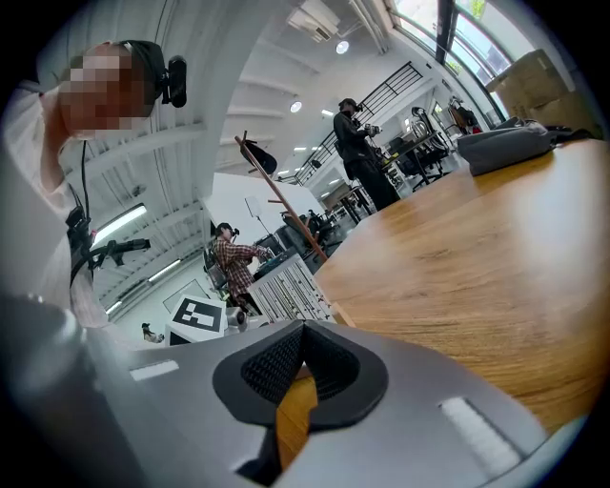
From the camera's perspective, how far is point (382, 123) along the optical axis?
400.9 cm

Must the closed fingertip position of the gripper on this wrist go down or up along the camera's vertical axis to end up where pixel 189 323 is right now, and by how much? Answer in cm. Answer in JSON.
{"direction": "down", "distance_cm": 2.8}

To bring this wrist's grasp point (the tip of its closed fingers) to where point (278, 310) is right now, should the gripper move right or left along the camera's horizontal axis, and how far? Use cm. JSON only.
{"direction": "left", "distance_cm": 2.9}

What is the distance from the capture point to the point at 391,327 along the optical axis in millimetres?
154

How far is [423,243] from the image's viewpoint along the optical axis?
0.25m

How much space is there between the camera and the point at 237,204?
3085mm

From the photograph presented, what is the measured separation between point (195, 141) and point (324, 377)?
2581mm

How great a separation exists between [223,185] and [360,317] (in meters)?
3.79

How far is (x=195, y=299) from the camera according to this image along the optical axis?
15.8cm

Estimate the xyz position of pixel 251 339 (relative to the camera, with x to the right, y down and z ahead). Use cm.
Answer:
(-3.0, 5.2, 6.9)

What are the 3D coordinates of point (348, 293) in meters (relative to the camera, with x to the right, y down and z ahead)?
(0.092, 0.100, 0.294)

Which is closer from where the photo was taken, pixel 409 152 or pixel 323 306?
pixel 323 306

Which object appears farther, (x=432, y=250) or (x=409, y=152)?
(x=409, y=152)

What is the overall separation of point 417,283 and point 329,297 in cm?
19.5

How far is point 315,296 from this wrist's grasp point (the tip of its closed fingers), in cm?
7.3

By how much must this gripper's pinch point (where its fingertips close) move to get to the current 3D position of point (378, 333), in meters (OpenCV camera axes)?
(0.102, 0.060, 0.053)

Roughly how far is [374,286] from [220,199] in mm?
3433

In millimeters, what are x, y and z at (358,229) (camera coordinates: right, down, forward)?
(289, -94, 753)

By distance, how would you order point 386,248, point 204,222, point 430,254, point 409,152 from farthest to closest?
point 204,222 → point 409,152 → point 386,248 → point 430,254

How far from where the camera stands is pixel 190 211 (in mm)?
2625

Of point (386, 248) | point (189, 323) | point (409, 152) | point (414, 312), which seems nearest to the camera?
point (189, 323)

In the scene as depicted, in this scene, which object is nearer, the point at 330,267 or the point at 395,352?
the point at 395,352

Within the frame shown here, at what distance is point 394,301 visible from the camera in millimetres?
188

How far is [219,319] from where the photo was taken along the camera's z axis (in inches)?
5.82

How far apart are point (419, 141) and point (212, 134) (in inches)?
96.90

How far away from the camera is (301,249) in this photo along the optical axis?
3.48 m

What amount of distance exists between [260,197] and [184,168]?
2.03 metres
